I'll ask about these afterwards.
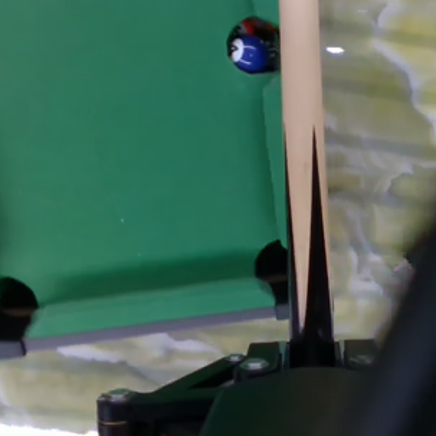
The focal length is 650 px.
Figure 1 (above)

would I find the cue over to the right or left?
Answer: right
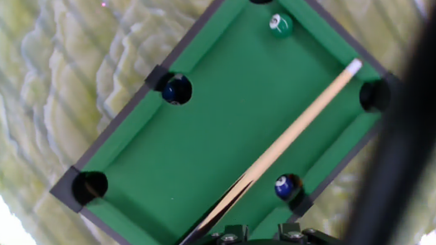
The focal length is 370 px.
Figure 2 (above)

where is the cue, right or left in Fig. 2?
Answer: right
